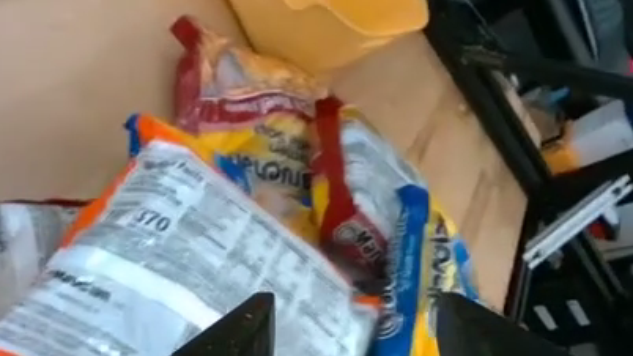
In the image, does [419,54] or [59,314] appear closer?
[59,314]

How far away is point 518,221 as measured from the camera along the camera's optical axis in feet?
2.06

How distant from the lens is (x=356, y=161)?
0.29 metres

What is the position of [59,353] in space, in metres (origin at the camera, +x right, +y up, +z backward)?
(-0.076, -0.052, -0.144)

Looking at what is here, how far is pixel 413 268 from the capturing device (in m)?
0.25

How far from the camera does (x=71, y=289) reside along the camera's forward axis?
153 mm

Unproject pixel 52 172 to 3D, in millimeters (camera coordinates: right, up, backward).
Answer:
(-125, 2, -238)

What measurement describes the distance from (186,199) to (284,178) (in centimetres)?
12.8

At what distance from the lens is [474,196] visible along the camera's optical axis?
55.8cm

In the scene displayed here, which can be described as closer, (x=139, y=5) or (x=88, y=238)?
(x=88, y=238)

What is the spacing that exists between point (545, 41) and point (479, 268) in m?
0.61

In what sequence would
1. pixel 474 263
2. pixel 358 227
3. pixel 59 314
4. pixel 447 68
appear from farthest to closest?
pixel 447 68 → pixel 474 263 → pixel 358 227 → pixel 59 314

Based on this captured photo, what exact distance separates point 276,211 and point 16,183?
121 millimetres

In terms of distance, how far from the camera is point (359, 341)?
0.654ft

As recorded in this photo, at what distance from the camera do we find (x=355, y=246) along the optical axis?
274mm

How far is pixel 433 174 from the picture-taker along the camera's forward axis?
0.51 m

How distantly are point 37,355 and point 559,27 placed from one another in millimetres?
983
